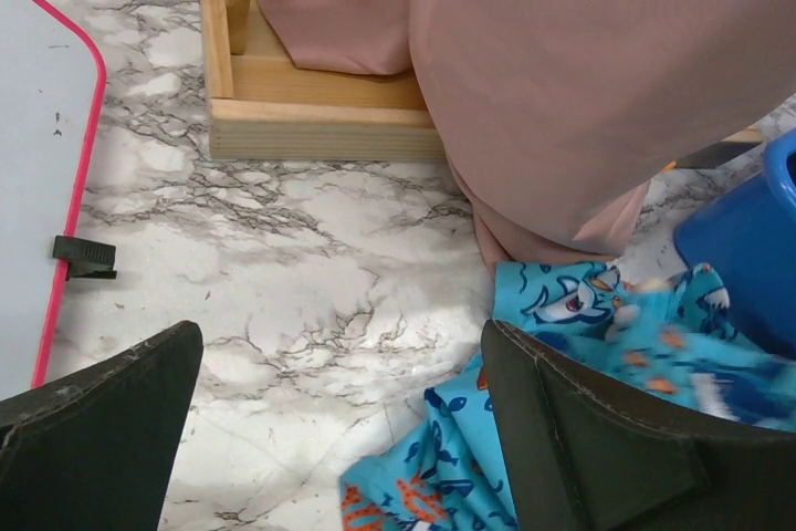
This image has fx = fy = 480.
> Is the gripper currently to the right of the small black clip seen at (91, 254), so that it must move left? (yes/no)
Yes
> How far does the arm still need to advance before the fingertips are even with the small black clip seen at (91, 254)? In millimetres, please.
103 millimetres
